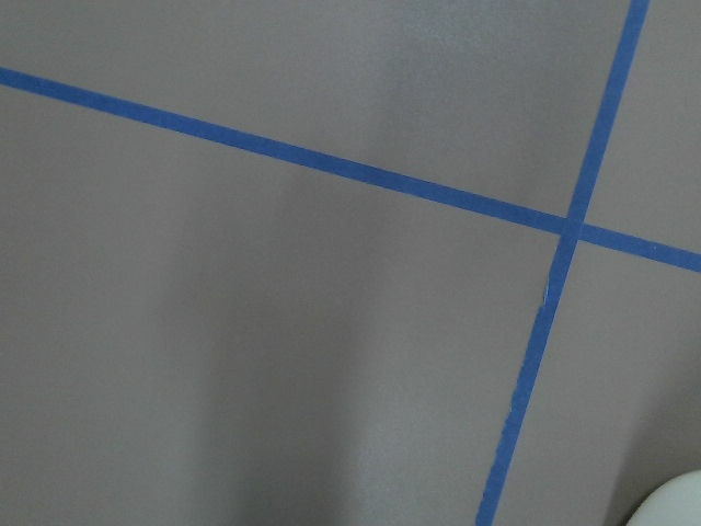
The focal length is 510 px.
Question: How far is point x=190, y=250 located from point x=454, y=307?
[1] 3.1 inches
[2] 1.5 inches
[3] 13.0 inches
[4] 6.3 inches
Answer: [4] 6.3 inches

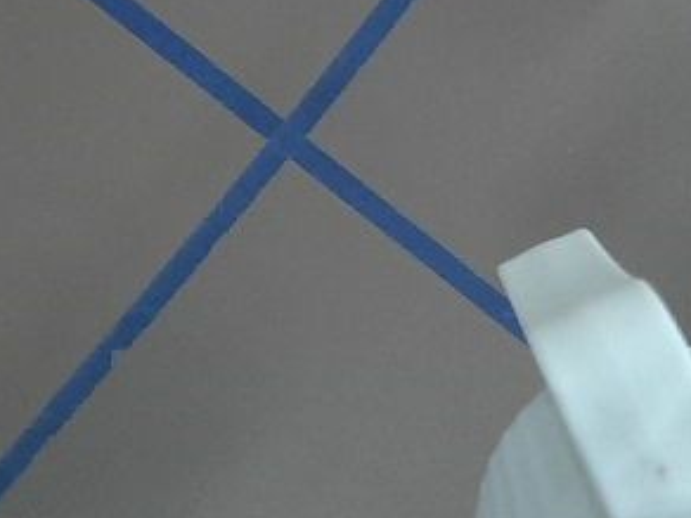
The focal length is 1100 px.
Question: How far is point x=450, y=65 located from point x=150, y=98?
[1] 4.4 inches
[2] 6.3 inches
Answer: [1] 4.4 inches

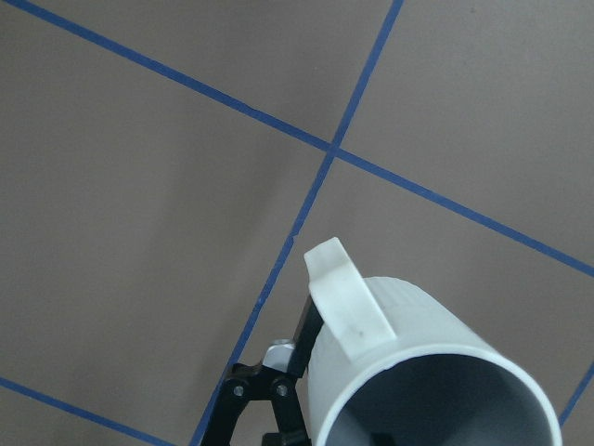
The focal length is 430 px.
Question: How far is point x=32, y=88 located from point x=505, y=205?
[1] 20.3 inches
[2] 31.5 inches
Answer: [1] 20.3 inches

